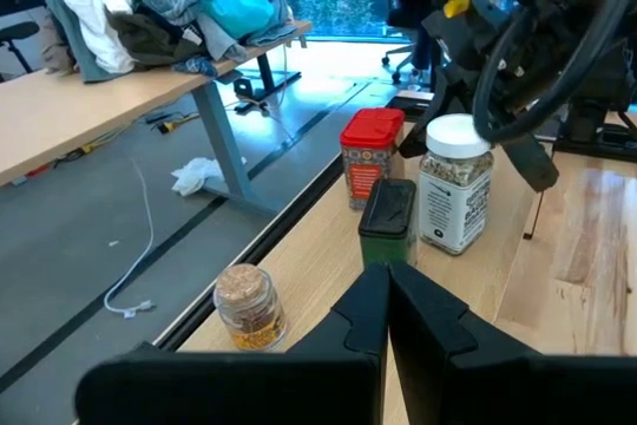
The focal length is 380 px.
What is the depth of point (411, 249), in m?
0.268
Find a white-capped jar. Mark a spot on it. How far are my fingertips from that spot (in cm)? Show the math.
Where the fingertips would meet: at (378, 283), depth ≈ 11.0 cm
White-capped jar: at (459, 159), depth ≈ 29.2 cm
Forward = object depth - fingertip depth = 29.2 - 11.0 = 18.2 cm
Right of the fingertips ≈ 7.9 cm
Down from the fingertips ≈ -6.2 cm
Total distance = sqrt(forward^2 + right^2 + down^2) = sqrt(18.2^2 + 7.9^2 + (-6.2)^2) = 20.8 cm
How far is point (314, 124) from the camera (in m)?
2.685
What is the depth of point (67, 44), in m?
1.243
